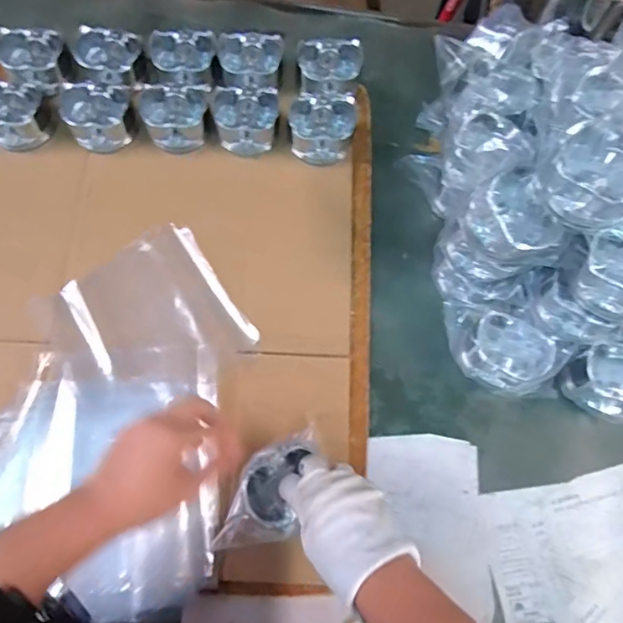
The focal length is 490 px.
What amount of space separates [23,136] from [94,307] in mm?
236

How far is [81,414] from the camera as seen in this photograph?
0.50 meters

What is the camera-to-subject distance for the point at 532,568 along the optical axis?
0.49 meters

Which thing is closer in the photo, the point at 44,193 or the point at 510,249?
the point at 510,249

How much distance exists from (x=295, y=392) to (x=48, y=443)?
0.846 ft

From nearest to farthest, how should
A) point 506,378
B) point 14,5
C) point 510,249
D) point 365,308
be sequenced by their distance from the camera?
1. point 510,249
2. point 506,378
3. point 365,308
4. point 14,5

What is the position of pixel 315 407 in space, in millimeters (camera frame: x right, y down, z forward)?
(4, 105, 528)

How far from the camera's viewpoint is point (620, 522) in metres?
0.51

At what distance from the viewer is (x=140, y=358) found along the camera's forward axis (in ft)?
1.72

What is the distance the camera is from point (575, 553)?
1.633ft

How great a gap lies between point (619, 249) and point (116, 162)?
0.56 metres

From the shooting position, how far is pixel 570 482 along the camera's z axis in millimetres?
521

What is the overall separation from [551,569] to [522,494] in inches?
2.95

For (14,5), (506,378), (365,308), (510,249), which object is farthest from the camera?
(14,5)

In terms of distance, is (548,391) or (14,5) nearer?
(548,391)

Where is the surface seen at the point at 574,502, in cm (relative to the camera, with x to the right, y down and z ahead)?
(27.4, 20.0, 51.6)

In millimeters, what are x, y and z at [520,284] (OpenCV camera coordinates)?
(213, -27, 513)

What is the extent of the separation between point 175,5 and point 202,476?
2.086ft

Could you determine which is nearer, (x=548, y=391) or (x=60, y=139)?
(x=548, y=391)

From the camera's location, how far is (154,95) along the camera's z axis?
1.948ft

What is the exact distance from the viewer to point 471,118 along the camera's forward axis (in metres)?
0.53

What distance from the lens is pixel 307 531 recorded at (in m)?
0.39

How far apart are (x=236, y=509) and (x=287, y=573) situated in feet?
0.30
